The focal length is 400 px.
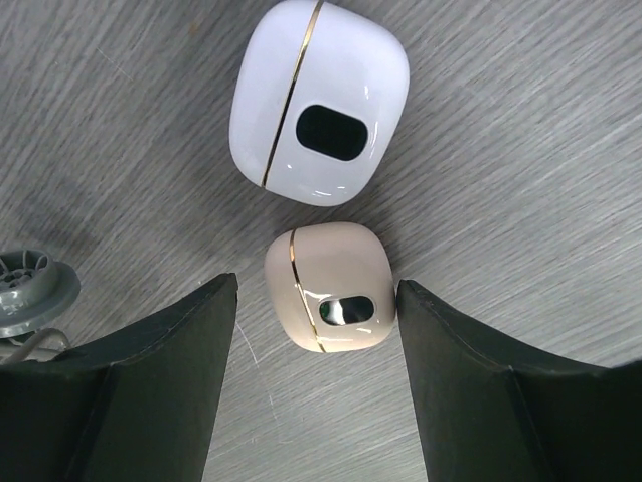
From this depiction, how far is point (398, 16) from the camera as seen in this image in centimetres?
10.8

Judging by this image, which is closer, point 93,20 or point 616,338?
point 93,20

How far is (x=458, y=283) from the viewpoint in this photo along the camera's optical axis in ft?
0.509

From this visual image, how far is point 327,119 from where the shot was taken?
3.98 inches

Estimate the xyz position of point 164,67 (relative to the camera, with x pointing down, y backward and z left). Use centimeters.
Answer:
(-5.3, -12.1, 4.8)

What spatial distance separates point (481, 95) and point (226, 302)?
4.11 inches

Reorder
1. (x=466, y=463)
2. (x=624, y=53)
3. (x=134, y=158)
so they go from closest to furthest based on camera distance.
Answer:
(x=466, y=463), (x=624, y=53), (x=134, y=158)

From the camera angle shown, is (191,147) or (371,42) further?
(191,147)

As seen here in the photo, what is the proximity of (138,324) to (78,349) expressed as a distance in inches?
0.67

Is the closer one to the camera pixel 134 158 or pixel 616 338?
pixel 134 158

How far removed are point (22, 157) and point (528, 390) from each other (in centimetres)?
17.0

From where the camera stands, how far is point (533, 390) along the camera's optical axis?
53 millimetres

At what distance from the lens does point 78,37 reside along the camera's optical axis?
118mm

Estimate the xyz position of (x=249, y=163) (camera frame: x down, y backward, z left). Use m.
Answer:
(-0.022, -0.112, 0.020)

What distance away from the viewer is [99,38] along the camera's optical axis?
118 mm

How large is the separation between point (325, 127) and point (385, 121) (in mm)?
16

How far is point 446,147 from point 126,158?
110 mm

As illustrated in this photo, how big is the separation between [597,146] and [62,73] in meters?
0.171

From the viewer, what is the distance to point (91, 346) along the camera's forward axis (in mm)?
80

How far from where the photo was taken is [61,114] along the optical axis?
0.131 meters

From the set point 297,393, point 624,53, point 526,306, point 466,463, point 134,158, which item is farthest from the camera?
point 297,393

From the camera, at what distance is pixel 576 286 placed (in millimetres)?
151

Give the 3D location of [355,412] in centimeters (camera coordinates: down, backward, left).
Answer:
(8.9, -20.5, -1.8)
